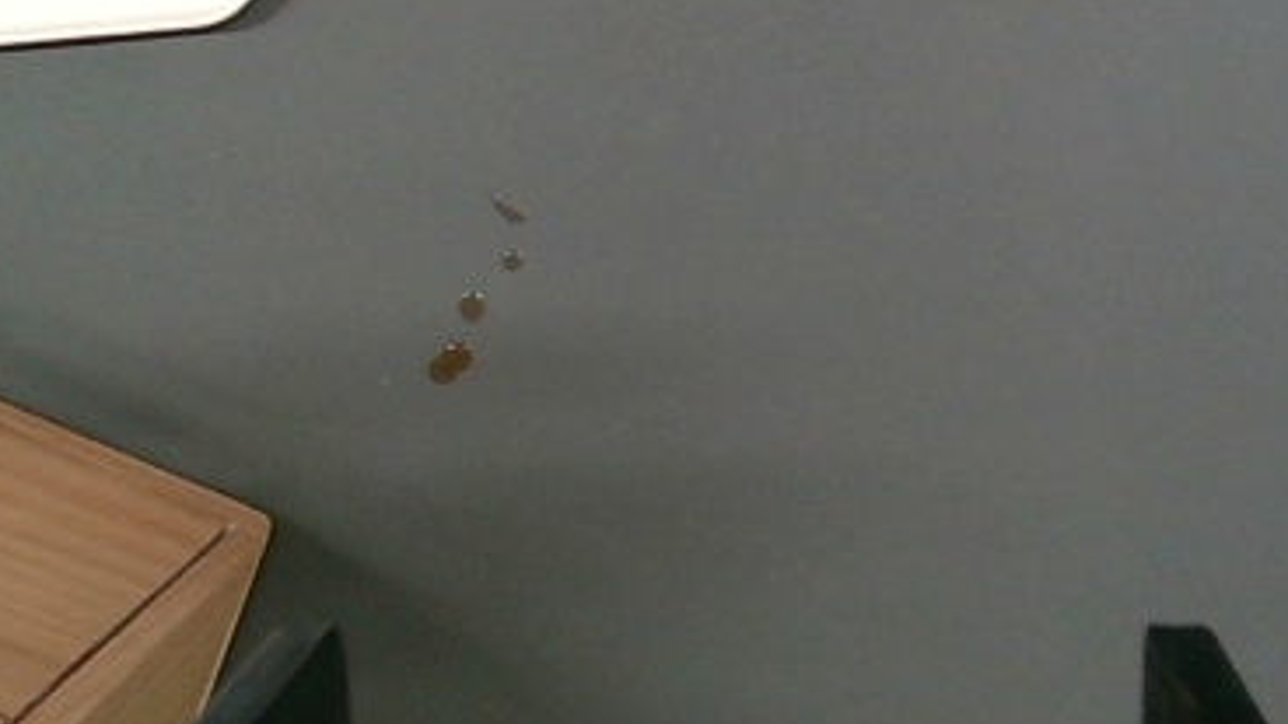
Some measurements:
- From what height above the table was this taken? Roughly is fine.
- About 549 mm
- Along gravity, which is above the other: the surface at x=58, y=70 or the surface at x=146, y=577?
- The surface at x=146, y=577
